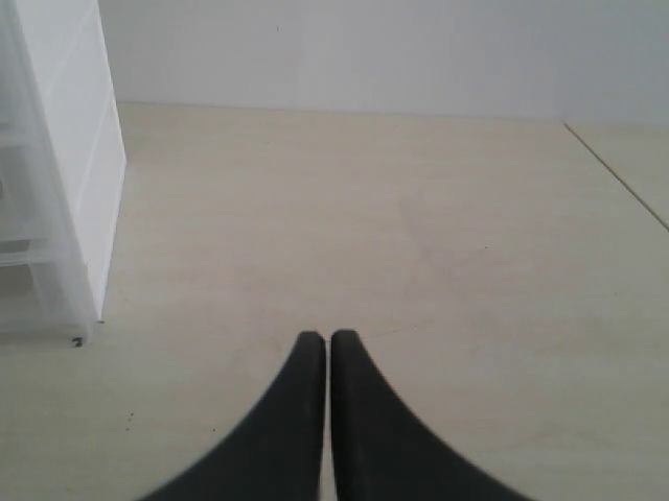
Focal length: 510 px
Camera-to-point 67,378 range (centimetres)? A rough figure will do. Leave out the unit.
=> 31
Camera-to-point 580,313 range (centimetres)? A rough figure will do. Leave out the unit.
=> 40
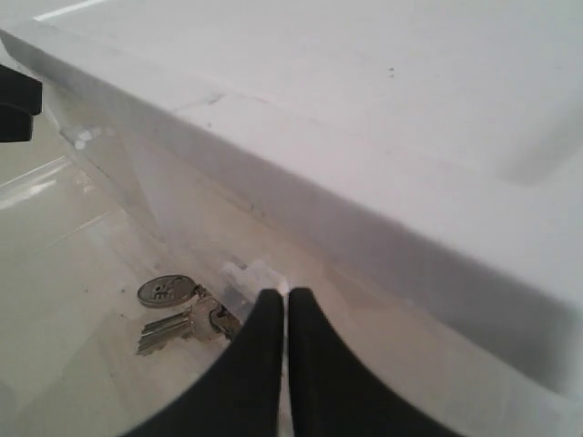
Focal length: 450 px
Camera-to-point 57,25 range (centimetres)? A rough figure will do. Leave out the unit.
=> 27
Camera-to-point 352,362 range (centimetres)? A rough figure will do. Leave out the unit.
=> 8
